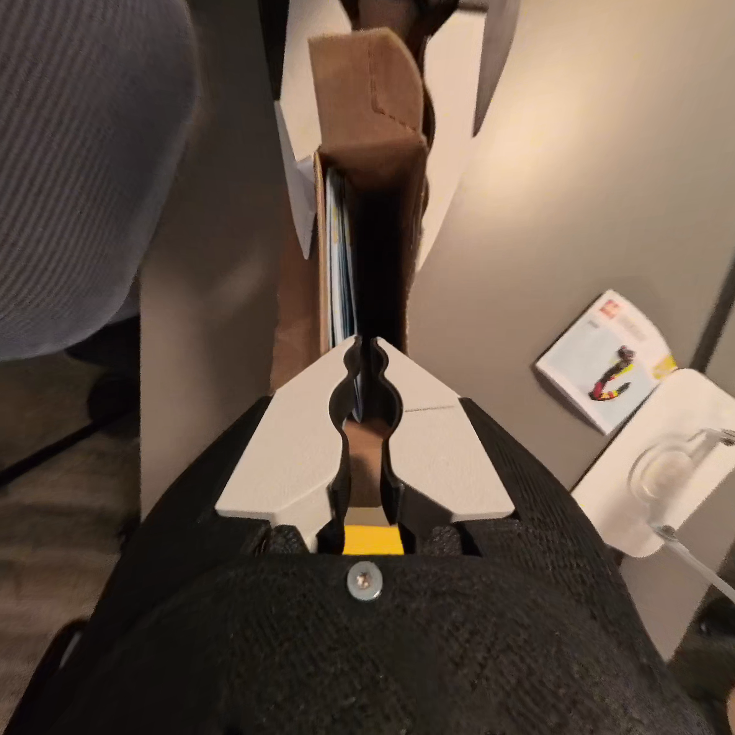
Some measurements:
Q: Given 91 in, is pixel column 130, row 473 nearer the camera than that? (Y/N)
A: Y
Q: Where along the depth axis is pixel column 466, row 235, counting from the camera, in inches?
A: 11.5 in
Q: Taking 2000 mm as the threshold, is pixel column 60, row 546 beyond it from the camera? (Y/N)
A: N
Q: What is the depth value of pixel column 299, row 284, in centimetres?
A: 16.9 cm
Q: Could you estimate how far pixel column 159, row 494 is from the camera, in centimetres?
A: 33.2 cm
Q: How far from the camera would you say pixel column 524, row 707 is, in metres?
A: 0.038 m
